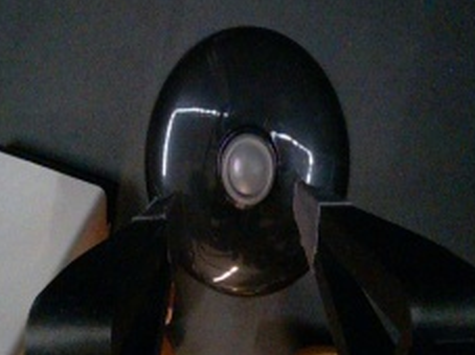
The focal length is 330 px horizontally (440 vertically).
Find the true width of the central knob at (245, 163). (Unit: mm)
28
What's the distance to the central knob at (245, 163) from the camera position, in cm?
16.0
